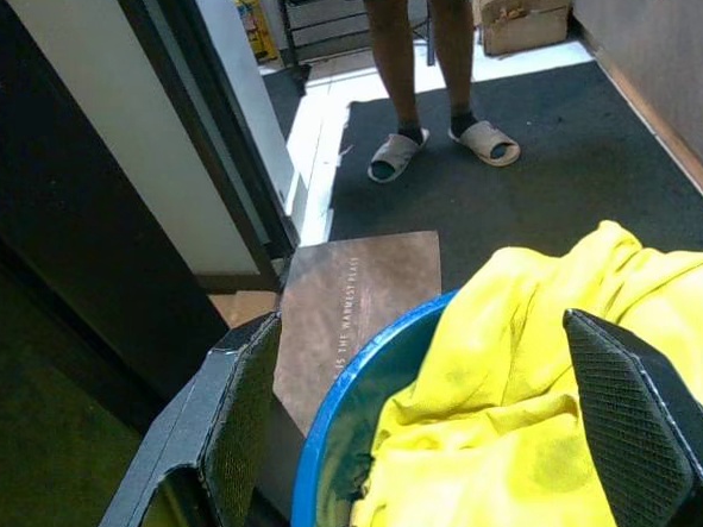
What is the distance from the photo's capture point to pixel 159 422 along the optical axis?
7.4 cm

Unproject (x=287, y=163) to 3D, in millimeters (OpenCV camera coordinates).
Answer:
(-169, -262, 1295)

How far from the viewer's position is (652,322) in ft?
0.917

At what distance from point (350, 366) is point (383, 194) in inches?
40.41

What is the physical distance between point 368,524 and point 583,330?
0.932 feet

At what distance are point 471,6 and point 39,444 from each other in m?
1.284

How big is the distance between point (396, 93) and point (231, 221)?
607mm

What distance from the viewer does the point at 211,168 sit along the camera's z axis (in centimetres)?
94.9

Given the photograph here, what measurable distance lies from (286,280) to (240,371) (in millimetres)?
1107

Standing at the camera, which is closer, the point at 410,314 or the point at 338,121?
the point at 410,314

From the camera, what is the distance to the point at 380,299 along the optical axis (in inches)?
41.95

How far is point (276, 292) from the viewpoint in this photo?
1161mm

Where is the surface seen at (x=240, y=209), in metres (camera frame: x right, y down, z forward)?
(-0.230, -0.110, 1.021)

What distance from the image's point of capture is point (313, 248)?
1241 millimetres

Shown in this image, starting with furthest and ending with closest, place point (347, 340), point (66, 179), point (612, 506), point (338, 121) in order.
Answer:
point (338, 121)
point (347, 340)
point (66, 179)
point (612, 506)

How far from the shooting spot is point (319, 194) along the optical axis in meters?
1.405

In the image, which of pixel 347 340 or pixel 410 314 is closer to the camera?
pixel 410 314

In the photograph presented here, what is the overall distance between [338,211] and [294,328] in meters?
0.398

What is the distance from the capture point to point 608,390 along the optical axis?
90 mm

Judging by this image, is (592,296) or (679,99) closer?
(592,296)

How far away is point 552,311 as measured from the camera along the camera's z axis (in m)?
0.322

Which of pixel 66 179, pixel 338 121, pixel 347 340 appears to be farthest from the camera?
pixel 338 121

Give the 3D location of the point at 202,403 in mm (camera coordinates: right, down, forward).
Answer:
(-23, 22, 77)
